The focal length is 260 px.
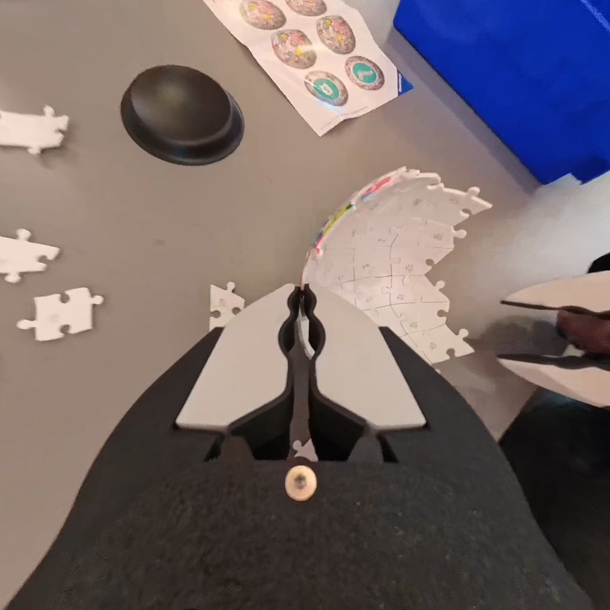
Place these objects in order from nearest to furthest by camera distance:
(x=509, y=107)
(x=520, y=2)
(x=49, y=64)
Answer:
(x=49, y=64)
(x=520, y=2)
(x=509, y=107)

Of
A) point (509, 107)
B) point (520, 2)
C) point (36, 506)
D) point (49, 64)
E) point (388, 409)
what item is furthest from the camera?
point (509, 107)

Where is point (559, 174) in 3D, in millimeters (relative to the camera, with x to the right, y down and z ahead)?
(281, -144, 283)

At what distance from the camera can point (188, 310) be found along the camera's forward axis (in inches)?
6.87

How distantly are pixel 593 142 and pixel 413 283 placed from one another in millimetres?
253

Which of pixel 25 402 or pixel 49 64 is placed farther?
pixel 49 64

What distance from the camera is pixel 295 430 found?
0.567ft

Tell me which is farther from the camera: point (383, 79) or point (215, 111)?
point (383, 79)

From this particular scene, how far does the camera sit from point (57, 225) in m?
0.167

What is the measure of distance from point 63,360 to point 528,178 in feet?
1.526

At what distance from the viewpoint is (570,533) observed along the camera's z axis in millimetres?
213

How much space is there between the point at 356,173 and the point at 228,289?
16.2 cm

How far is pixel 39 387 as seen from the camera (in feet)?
0.475

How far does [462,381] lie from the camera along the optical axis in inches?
8.42

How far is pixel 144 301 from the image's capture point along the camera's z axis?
0.169 m

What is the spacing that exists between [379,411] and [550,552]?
3.5 cm

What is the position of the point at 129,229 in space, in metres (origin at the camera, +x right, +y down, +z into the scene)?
(-0.122, -0.052, 0.177)

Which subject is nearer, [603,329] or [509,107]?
[603,329]

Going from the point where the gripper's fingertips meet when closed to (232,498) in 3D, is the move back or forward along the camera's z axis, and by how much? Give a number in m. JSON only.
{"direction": "back", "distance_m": 0.096}

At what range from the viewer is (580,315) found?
0.695 ft

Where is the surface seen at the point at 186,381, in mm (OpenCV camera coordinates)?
(-34, 22, 74)

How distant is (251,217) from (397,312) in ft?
0.437

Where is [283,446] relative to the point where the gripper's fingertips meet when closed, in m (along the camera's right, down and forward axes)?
(-0.013, 0.103, 0.025)

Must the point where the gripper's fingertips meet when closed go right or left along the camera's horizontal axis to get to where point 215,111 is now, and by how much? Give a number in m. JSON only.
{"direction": "left", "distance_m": 0.069}

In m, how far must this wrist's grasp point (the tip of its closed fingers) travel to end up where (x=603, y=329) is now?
0.235

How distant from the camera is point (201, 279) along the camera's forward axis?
0.182 metres

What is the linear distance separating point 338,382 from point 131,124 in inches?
9.45
